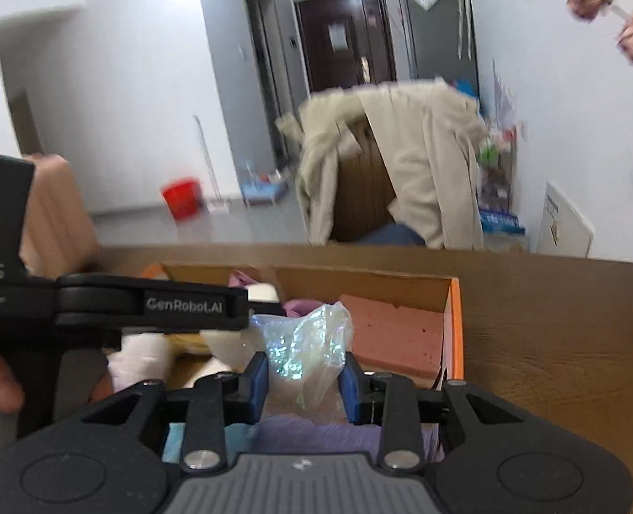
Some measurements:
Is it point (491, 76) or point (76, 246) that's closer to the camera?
point (76, 246)
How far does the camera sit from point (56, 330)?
0.09 m
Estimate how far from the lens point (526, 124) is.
1.26 m
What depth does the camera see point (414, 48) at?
2.24 m
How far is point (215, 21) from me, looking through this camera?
2.19 m
